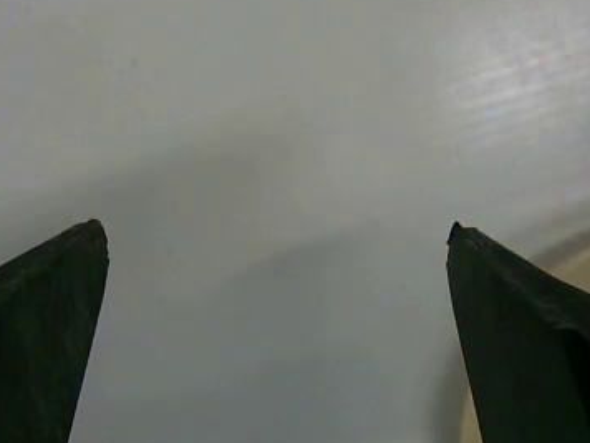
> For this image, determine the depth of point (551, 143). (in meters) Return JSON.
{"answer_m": 0.215}
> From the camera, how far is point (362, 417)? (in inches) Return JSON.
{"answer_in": 9.2}
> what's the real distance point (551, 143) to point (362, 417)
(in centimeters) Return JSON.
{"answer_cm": 11.5}
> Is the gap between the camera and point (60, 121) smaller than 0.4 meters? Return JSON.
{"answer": true}
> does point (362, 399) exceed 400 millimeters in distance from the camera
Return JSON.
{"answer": false}
